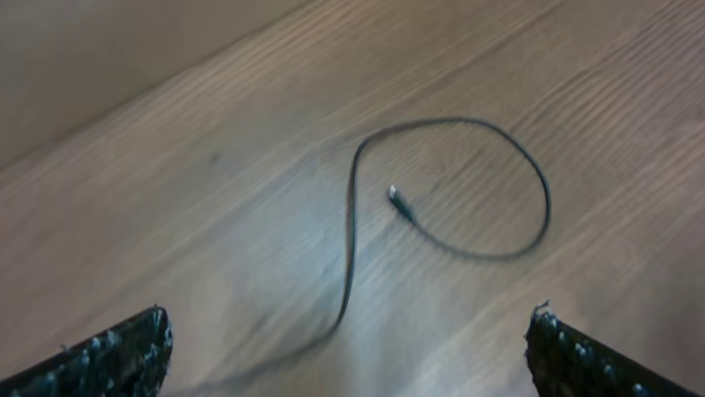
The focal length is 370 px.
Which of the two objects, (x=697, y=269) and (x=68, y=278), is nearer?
(x=68, y=278)

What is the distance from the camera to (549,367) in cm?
8.5

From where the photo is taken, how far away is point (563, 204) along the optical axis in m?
0.374

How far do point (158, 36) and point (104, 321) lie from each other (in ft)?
0.847

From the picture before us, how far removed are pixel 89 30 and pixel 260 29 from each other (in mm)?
168

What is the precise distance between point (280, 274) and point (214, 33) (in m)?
0.254

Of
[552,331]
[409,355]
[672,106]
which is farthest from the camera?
[672,106]

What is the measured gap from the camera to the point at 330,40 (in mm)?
417

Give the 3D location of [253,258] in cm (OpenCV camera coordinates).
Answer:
(-9.0, 5.5, 33.7)

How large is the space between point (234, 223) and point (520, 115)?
1.054 feet

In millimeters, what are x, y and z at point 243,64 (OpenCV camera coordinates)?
(-117, -145, 399)

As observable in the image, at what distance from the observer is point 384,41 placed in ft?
1.384

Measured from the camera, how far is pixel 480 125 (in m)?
0.397

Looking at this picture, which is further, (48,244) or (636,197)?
(636,197)

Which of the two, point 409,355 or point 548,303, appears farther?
point 548,303

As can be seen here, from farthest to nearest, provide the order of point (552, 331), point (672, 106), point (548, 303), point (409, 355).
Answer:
point (672, 106), point (548, 303), point (409, 355), point (552, 331)

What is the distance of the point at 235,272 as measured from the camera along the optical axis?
33.2 cm

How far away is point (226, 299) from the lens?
0.324m

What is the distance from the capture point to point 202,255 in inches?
13.16

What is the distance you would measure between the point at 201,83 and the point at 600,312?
1.496 ft

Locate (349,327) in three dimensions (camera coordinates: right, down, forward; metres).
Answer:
(-0.002, 0.113, 0.324)

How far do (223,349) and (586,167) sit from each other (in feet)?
1.313

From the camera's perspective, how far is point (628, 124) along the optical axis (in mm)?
410
